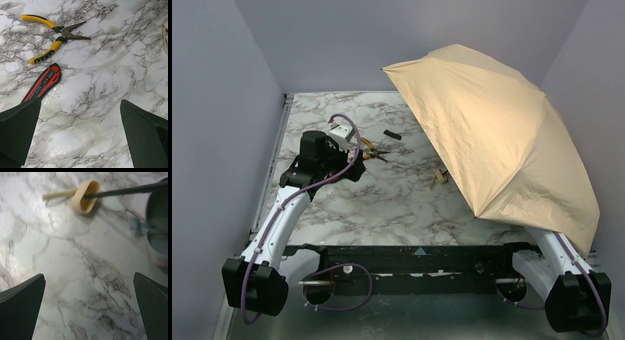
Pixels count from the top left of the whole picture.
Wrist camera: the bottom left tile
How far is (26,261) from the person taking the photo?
23.7 centimetres

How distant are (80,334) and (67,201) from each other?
0.209 m

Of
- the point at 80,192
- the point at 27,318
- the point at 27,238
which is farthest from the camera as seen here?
the point at 27,238

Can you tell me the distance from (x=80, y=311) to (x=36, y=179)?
0.226 metres

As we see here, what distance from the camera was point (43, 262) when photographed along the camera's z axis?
0.237 metres

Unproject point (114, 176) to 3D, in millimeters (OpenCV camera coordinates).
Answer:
(53, -139, 260)

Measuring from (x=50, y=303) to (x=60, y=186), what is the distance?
0.192 m

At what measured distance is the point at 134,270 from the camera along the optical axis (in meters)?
0.236

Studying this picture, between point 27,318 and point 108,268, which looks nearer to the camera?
point 27,318

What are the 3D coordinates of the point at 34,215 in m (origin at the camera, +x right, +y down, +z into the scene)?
(-0.079, -0.065, 0.248)

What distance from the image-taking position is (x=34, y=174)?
0.259 m

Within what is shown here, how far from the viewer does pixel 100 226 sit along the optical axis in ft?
0.808

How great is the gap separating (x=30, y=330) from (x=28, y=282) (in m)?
0.037

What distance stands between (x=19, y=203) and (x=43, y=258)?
3.92 inches

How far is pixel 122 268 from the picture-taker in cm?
23.6

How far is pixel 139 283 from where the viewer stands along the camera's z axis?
0.125m

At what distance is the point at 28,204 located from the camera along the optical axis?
0.251m

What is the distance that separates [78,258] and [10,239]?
0.111 metres

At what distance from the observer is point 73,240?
243 millimetres

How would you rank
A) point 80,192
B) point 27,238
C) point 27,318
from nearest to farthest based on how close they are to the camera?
point 27,318, point 80,192, point 27,238

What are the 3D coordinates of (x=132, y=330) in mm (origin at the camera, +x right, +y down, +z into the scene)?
(74, 114, 222)

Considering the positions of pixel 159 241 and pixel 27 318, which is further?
pixel 159 241

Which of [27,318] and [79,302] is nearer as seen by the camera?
[27,318]
